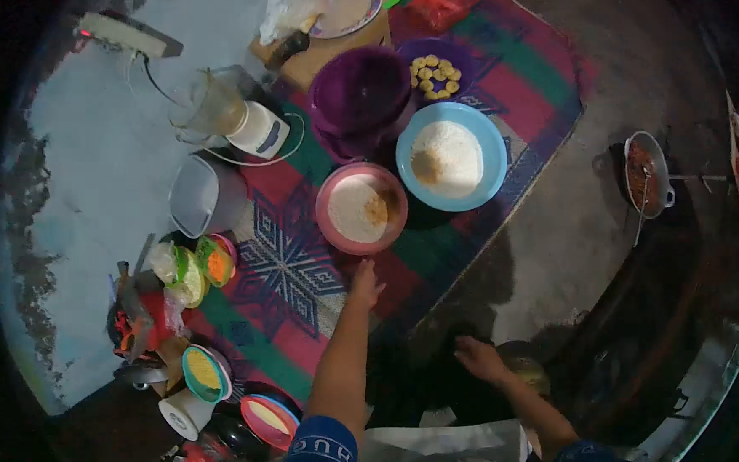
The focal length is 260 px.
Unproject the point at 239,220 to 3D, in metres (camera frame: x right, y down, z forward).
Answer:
(-0.454, -0.041, 0.829)

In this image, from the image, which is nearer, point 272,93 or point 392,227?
point 392,227

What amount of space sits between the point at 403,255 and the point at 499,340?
0.463 meters

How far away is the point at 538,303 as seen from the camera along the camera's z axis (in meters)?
0.723

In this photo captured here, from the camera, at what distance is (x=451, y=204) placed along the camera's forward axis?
0.671 m

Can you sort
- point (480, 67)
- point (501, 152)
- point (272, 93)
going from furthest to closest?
point (272, 93), point (480, 67), point (501, 152)

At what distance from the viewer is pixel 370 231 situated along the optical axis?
2.412 ft

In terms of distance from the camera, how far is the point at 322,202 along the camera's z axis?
72.0 centimetres

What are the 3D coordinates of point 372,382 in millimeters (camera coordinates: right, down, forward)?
(3, 518, 785)

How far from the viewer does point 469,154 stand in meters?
0.664

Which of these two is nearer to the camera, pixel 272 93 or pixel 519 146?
pixel 519 146

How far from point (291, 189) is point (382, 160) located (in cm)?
32.6

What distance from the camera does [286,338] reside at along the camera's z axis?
83.8 cm

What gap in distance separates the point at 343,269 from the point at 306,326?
244mm

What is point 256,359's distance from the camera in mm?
872

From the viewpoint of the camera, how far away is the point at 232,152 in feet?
2.423

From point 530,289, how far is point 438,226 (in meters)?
0.392

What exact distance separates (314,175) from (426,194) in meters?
0.358

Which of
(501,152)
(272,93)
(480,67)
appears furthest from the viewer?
(272,93)

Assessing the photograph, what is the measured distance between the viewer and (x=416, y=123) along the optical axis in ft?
2.163

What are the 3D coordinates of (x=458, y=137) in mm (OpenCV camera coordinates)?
(243, -262, 661)

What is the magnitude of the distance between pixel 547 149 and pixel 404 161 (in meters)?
0.478
